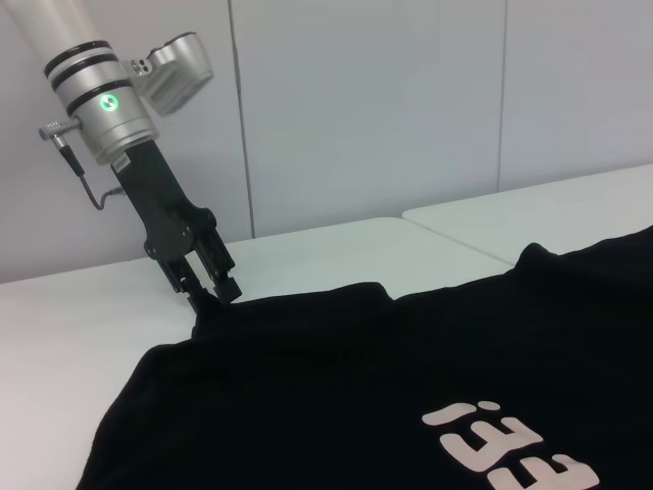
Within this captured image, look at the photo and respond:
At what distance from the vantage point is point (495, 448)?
356 millimetres

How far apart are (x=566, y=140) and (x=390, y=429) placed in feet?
2.437

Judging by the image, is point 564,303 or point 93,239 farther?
point 93,239

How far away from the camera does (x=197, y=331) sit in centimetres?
52.8

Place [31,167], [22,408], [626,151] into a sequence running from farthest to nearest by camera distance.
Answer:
[626,151], [31,167], [22,408]

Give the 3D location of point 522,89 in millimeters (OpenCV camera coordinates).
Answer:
(281, -232, 919)

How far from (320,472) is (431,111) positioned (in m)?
0.631

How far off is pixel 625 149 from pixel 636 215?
0.965ft

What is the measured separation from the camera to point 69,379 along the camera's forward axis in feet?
1.546

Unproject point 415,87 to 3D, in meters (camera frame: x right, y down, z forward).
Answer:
(0.114, -0.218, 0.850)

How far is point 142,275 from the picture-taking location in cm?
67.8

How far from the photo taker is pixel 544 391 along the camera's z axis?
41.0cm

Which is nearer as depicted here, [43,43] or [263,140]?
[43,43]

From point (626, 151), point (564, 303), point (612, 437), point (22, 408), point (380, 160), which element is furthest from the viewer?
point (626, 151)

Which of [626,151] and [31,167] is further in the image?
[626,151]

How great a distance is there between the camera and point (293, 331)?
0.467 m

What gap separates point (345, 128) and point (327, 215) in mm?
123

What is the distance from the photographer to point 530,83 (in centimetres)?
92.1

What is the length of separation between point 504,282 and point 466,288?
1.57 inches

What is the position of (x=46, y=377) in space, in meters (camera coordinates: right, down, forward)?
(-0.218, 0.099, 0.475)

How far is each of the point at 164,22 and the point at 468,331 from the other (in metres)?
0.482

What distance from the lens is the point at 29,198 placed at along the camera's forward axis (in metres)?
0.702

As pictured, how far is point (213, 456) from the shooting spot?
35.9 cm
